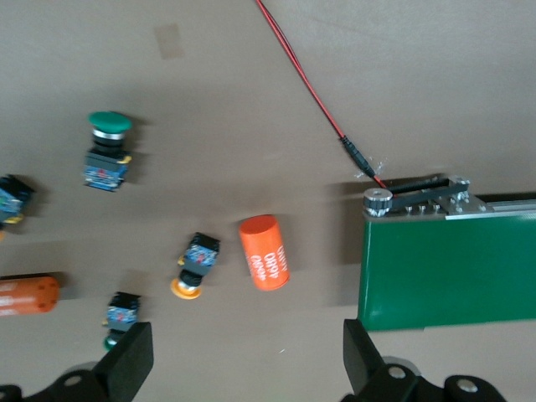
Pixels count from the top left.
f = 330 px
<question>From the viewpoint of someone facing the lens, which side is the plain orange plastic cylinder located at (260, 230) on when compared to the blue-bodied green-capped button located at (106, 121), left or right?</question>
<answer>left</answer>
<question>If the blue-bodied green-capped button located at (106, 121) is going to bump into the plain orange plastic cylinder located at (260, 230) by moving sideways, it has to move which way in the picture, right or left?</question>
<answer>right</answer>
